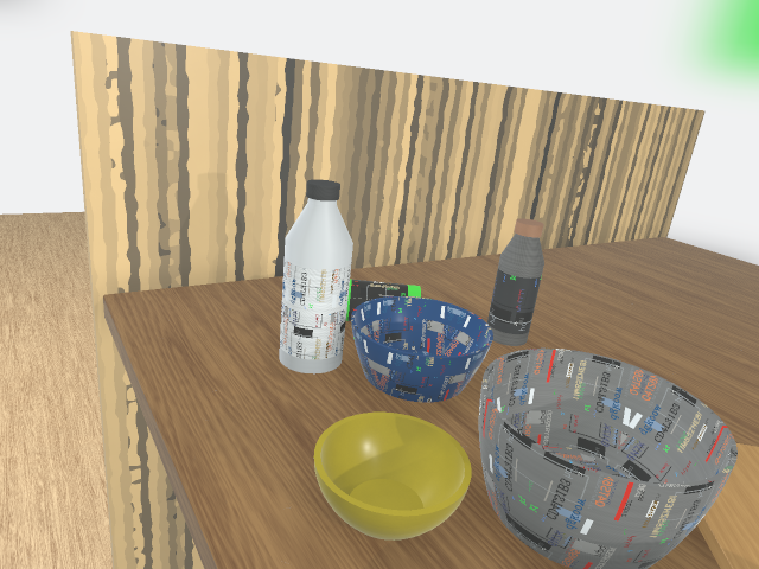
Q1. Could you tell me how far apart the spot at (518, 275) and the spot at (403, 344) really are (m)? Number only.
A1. 0.148

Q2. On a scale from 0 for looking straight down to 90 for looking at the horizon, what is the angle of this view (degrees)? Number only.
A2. 70

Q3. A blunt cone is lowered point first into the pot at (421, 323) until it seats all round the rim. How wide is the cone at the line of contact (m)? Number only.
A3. 0.130

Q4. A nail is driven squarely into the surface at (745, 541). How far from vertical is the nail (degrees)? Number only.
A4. 0

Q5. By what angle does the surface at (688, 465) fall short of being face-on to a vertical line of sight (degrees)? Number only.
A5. 78

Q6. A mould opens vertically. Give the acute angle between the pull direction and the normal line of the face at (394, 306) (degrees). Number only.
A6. 78

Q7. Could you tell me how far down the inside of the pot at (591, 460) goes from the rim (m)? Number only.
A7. 0.080

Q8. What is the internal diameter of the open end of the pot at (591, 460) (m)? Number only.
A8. 0.153

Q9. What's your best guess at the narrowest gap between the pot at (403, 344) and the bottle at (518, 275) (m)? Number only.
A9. 0.069

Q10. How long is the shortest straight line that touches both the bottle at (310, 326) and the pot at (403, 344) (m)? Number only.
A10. 0.006

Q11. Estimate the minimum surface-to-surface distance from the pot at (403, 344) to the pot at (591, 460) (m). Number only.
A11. 0.051

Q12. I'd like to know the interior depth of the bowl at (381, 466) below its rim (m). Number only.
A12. 0.039

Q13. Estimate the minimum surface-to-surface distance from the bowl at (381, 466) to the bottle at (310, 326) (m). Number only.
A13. 0.130

